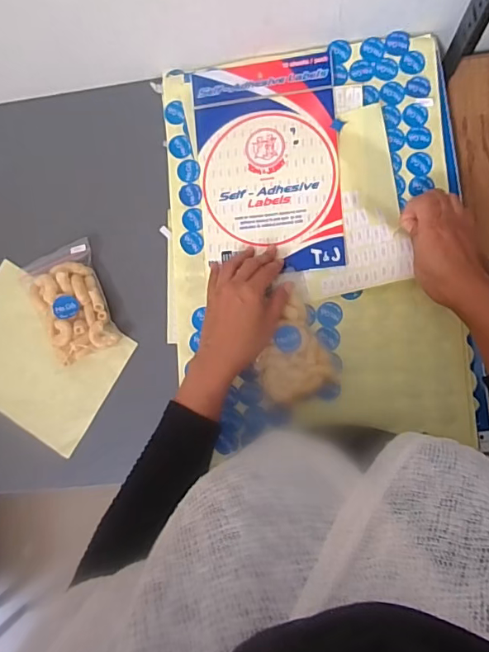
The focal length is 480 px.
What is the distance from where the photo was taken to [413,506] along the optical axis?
28.0 cm

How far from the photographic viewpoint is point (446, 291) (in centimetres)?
46.7

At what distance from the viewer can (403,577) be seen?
0.250 meters

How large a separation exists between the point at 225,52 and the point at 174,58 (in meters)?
0.061

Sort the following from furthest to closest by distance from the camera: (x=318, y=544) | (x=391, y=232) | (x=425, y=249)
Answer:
(x=391, y=232)
(x=425, y=249)
(x=318, y=544)

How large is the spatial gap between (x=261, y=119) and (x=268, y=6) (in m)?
0.111

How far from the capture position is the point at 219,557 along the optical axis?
0.895 feet

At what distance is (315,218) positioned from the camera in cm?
54.8

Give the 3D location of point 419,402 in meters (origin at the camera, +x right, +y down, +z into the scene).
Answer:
(0.193, 0.085, 0.528)

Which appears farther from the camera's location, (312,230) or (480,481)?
(312,230)

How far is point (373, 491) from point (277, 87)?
47.0 centimetres

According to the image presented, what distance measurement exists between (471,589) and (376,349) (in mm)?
319

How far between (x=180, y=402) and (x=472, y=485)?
271mm

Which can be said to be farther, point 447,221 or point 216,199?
point 216,199

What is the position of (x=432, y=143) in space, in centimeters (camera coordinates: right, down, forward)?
(21.5, -20.9, 54.5)

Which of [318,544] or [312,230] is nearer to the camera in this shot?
[318,544]

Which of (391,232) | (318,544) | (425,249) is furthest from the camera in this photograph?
(391,232)

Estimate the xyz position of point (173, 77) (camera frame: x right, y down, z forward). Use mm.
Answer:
(-86, -304, 582)

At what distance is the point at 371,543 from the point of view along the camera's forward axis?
0.265m

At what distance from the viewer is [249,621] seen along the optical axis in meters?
0.239

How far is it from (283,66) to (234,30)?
71 millimetres

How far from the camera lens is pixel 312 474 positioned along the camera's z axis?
12.13 inches

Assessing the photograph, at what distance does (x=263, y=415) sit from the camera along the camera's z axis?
0.554 m
